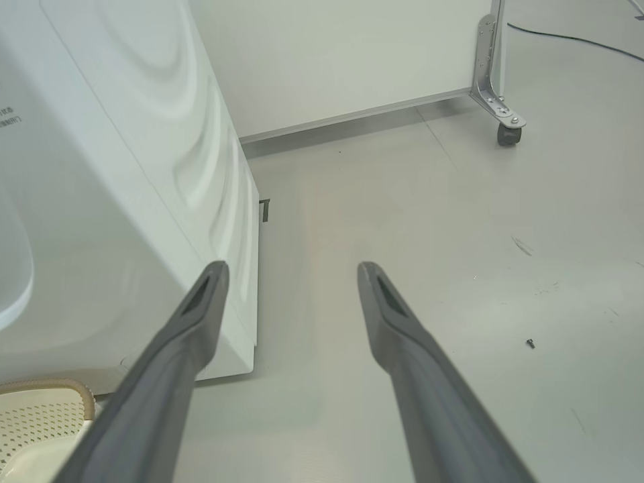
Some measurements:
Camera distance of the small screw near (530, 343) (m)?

0.461 m

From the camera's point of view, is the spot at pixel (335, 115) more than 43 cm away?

Yes

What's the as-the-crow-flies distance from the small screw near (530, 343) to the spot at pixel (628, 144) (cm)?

53.3 cm

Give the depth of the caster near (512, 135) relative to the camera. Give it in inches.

29.0 in

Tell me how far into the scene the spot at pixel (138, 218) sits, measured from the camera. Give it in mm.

237 mm

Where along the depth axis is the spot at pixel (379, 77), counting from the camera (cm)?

77.2 cm

